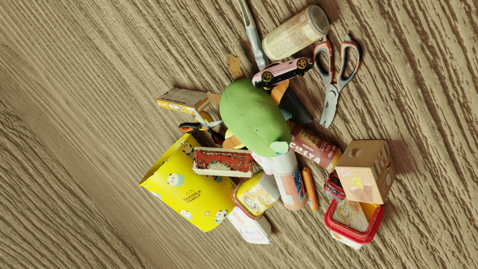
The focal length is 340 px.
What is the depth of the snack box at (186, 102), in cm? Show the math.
Opposite edges: (159, 96), (208, 105)
Real size parallel to the image plane ≈ 13.8 cm
Apparent size = √((208 - 159)² + (105 - 96)²) = 50 px
Depth = focal length · real size / apparent size = 340 · 13.8 / 50 = 93.8 cm
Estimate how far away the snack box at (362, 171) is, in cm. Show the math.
Opposite edges: (366, 139), (366, 202)
Real size parallel to the image plane ≈ 13.1 cm
Apparent size = 202 - 139 = 63 px
Depth = focal length · real size / apparent size = 340 · 13.1 / 63 = 70.7 cm
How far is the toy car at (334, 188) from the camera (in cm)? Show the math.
Opposite edges: (328, 173), (340, 202)
Real size parallel to the image plane ≈ 6.9 cm
Apparent size = √((340 - 328)² + (202 - 173)²) = 31 px
Depth = focal length · real size / apparent size = 340 · 6.9 / 31 = 75.7 cm
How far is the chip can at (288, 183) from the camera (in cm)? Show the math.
Opposite edges: (280, 154), (299, 209)
Real size parallel to the image plane ≈ 15.0 cm
Apparent size = √((299 - 280)² + (209 - 154)²) = 58 px
Depth = focal length · real size / apparent size = 340 · 15.0 / 58 = 87.9 cm
